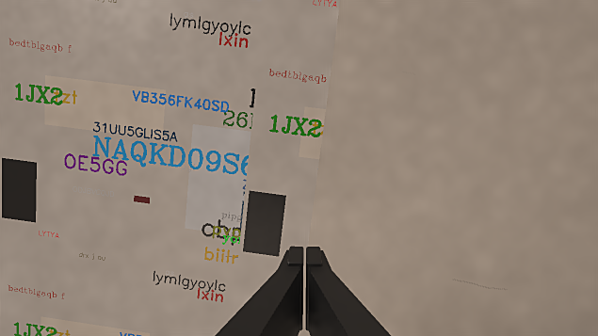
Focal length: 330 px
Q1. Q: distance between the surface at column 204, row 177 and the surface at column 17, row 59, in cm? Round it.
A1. about 13 centimeters

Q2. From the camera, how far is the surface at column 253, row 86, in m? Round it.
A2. about 0.19 meters

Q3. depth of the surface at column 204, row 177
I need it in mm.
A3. about 195 millimeters

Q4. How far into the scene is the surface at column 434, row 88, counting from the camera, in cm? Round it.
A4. about 18 centimeters

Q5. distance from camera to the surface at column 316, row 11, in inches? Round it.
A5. about 7 inches

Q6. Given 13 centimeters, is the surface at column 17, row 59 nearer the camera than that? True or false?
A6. false

